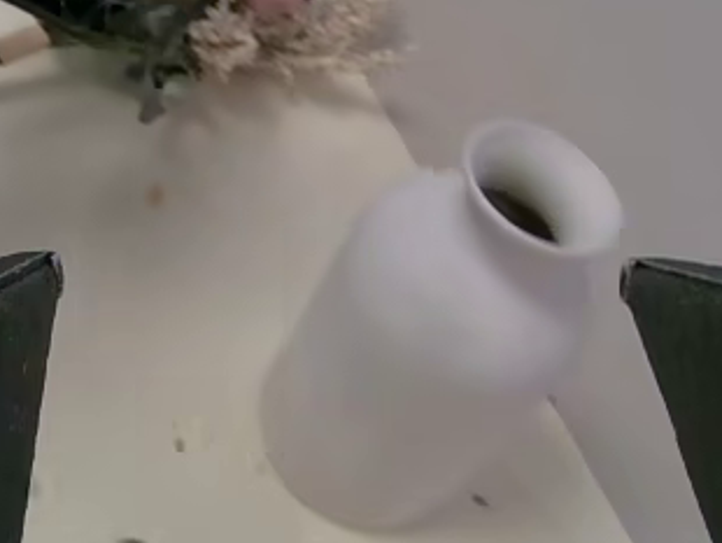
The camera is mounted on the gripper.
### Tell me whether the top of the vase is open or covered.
The top of the vase is open.

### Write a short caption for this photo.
Pale vase and dried flowers on a tabletop

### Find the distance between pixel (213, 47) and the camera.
About 41.6cm

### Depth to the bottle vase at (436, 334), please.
About 26.3cm

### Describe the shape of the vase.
It has a rounded, roughly cylindrical body that narrows to a short neck with a flared round rim.

